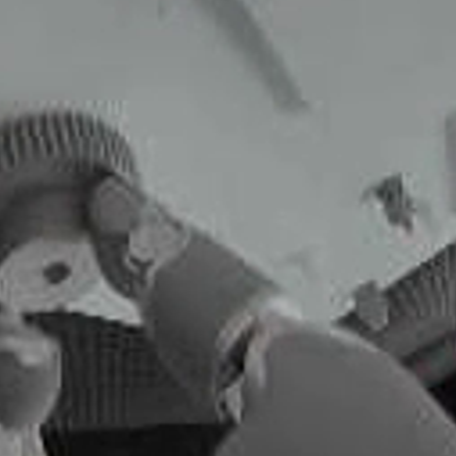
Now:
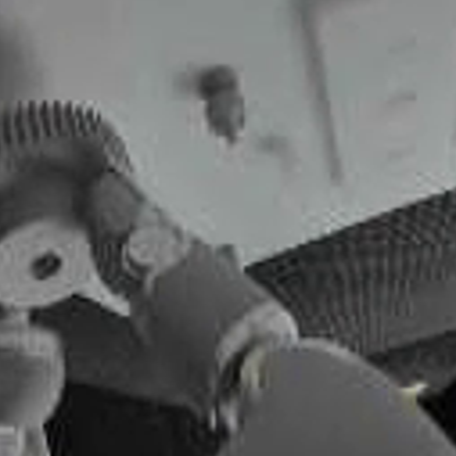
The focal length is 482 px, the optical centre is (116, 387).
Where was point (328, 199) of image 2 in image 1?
[450, 226]
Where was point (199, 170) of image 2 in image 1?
[363, 240]
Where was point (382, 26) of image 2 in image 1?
out of view
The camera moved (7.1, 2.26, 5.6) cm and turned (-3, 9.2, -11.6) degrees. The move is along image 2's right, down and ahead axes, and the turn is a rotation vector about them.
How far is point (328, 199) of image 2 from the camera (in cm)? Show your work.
In image 1: (450, 226)
Lens distortion: too large to triangulate
Estimated depth ≈ 23.3 cm
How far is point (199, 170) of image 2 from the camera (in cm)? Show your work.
In image 1: (363, 240)
Lens distortion: too large to triangulate
Estimated depth ≈ 20.0 cm
